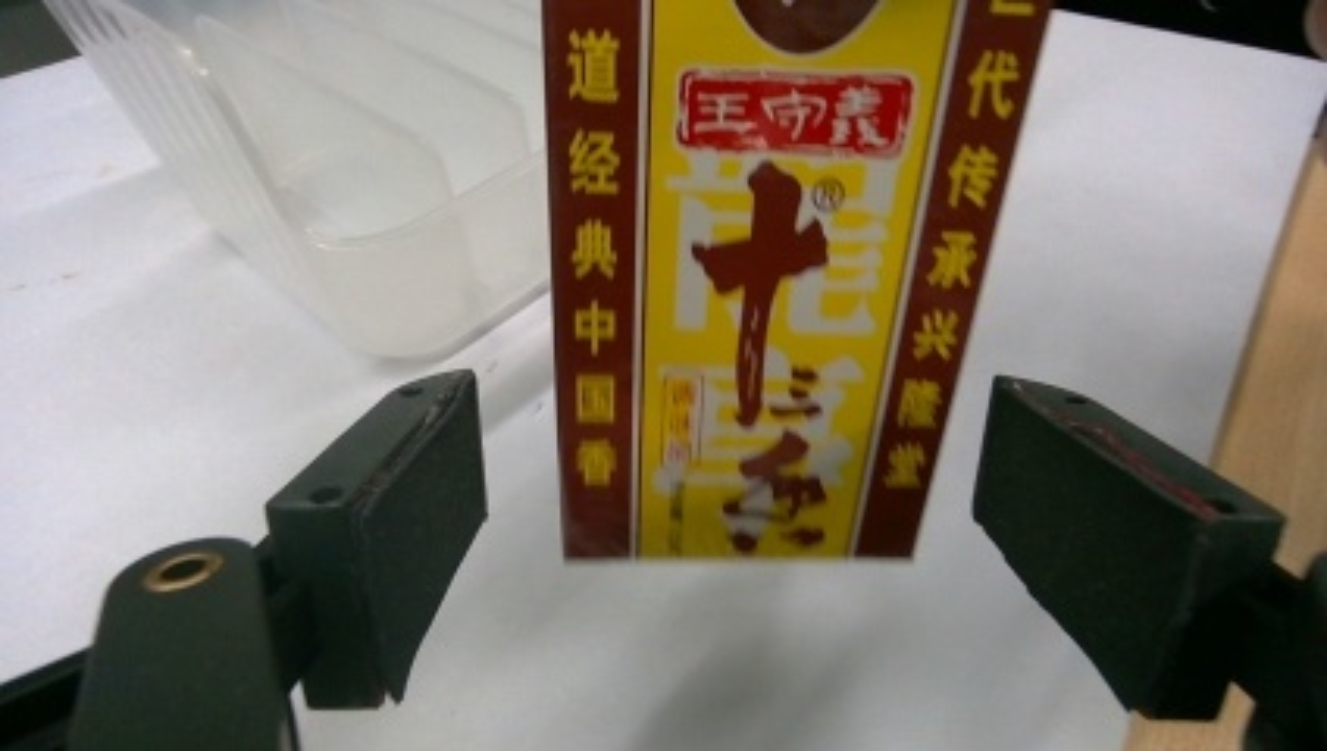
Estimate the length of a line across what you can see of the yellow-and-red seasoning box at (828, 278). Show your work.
True span ≈ 6.0 cm
Edge pixels: (552, 278), (981, 278)
Apparent span = 981 − 552 = 429 px
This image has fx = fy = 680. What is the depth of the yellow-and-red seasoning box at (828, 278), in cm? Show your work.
Depth = focal length × true span ÷ apparent span = 680 × 6.0 ÷ 429 = 9.5 cm
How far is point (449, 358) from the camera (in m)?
0.204
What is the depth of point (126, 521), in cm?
16.7
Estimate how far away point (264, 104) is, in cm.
22.7
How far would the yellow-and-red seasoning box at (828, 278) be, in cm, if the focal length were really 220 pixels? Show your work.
Depth = focal length × true span ÷ apparent span = 220 × 6.0 ÷ 429 = 3.1 cm
